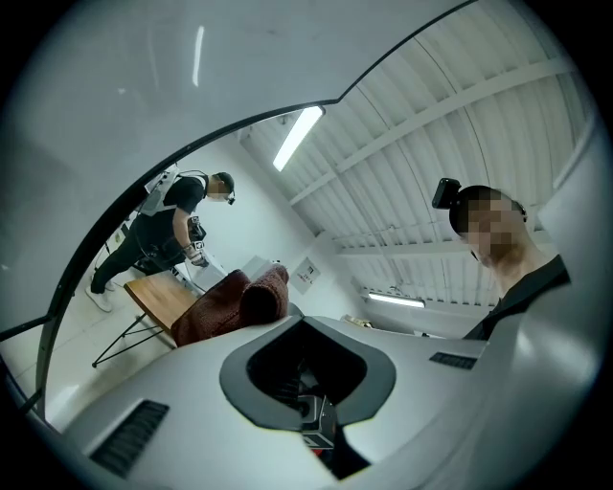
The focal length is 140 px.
The camera is separated from the point at column 276, row 239 by 270 cm.
The distance between the lens and the point at column 415, row 312 is 254 cm.
In the depth comparison of the point at column 246, row 144 and the point at column 361, row 291, the closer one is the point at column 246, row 144.
The distance of the point at column 262, row 186 from the point at column 246, row 144 is about 96 cm.
